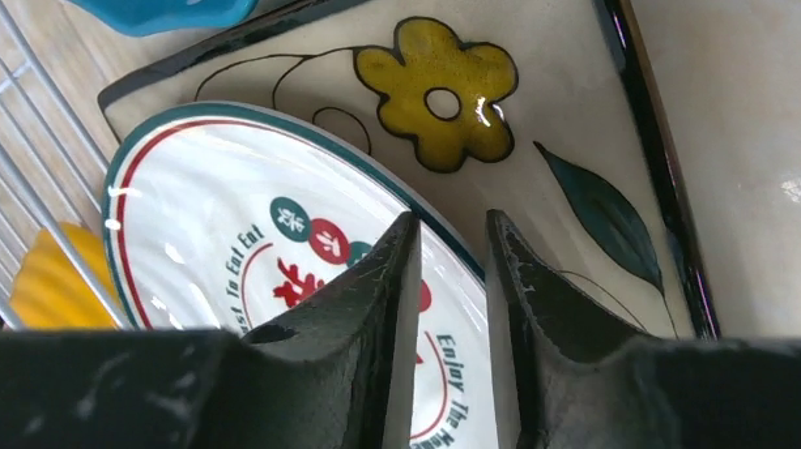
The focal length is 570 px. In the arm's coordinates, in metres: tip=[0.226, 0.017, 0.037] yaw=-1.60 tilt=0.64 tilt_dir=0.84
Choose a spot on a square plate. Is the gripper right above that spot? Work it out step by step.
Square plate: at (463, 59)
Spot straight below the gripper: (482, 192)
Error right in the image ≈ -0.003 m
Error up in the image ≈ 0.041 m
Image right, in the arm's axes = (cos(yaw), sin(yaw)) = (cos(-1.60), sin(-1.60)) = (-0.029, -1.000)
Image up, in the arm's axes = (-sin(yaw), cos(yaw)) = (1.000, -0.029)
Move = error right × image right + error up × image up = -0.003 × (-0.029, -1.000) + 0.041 × (1.000, -0.029) = (0.041, 0.002) m
New position = tip + move = (0.226, 0.017) + (0.041, 0.002) = (0.267, 0.019) m
Length of the move = √(0.041² + 0.002²) = 0.041 m
Lined up (within 0.02 m)? 0.041 ≥ 0.02, so no
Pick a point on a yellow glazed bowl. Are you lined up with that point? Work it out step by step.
Yellow glazed bowl: at (55, 304)
Spot straight below the gripper: (482, 192)
Error right in the image ≈ -0.209 m
Error up in the image ≈ -0.108 m
Image right, in the arm's axes = (cos(yaw), sin(yaw)) = (cos(-1.60), sin(-1.60)) = (-0.029, -1.000)
Image up, in the arm's axes = (-sin(yaw), cos(yaw)) = (1.000, -0.029)
Move = error right × image right + error up × image up = -0.209 × (-0.029, -1.000) + (-0.108) × (1.000, -0.029) = (-0.102, 0.212) m
New position = tip + move = (0.226, 0.017) + (-0.102, 0.212) = (0.124, 0.229) m
Length of the move = √((-0.102)² + 0.212²) = 0.235 m
Lined up (within 0.02 m)? 0.235 ≥ 0.02, so no
